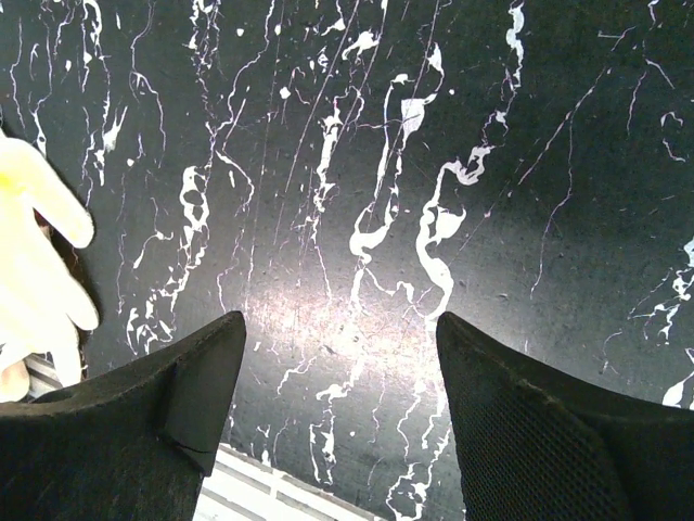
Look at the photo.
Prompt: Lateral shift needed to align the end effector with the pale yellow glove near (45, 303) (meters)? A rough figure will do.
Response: 0.25 m left

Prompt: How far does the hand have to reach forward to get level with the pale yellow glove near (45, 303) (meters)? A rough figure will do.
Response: about 0.12 m

